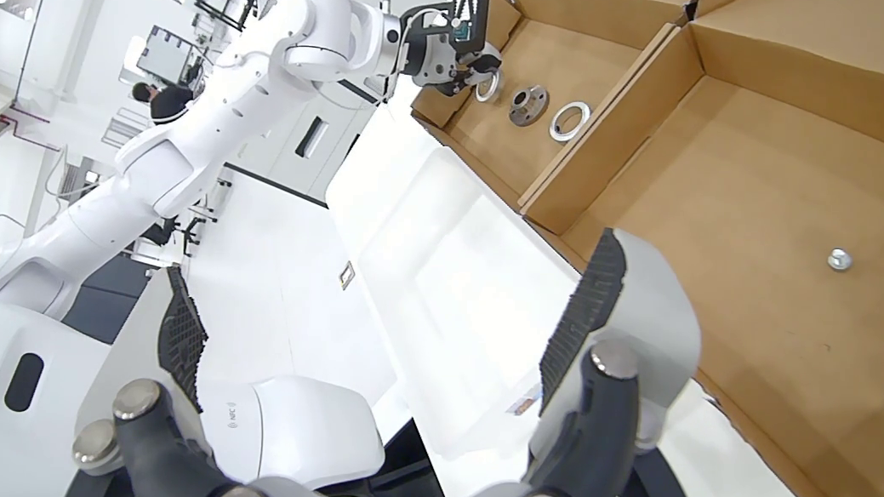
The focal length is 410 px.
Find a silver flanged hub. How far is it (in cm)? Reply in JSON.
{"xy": [529, 101], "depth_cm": 52.1}
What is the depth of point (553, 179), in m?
0.39
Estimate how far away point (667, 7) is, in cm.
34.9
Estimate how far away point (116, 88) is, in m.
5.29
